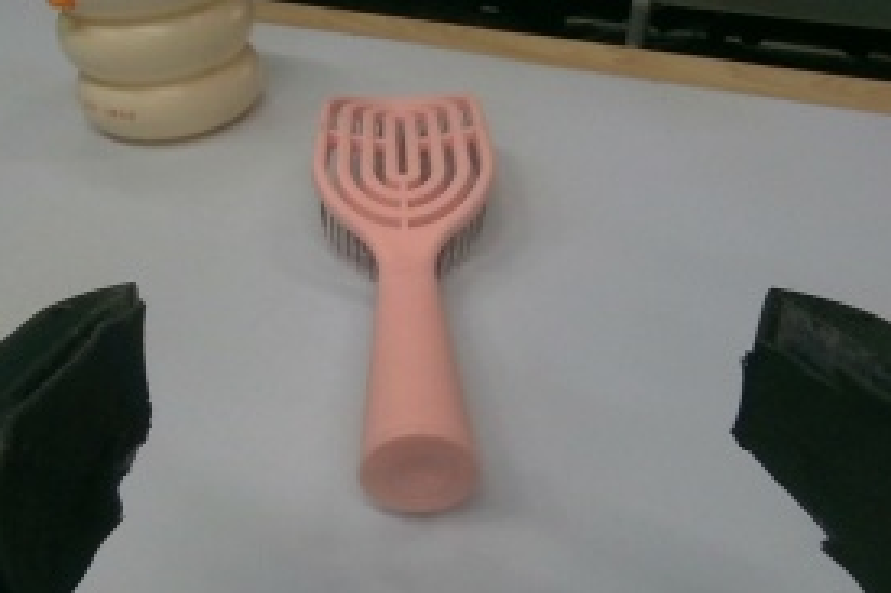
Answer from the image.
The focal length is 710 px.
Query: How wide should I open the fingers to get around the handle seen at <416, 471>?
Result: 0.025 m
Query: Compare the depth of the pink hairbrush seen at <403, 147> and the handle seen at <416, 471>. Which is farther?
Result: the pink hairbrush
